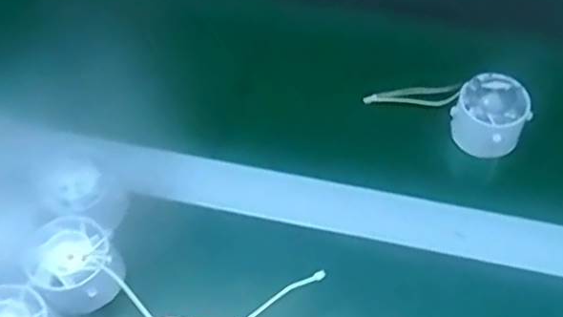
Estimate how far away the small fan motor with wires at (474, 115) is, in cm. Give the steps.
Edge pixels: (380, 92), (507, 155)
Actual span ≈ 10.4 cm
Span in pixels = √((507 - 380)² + (155 - 92)²) = 142 px
Focal length ≈ 660 px
Distance = focal length × actual span / span in pixels = 660 × 10.4 / 142 = 48.3 cm
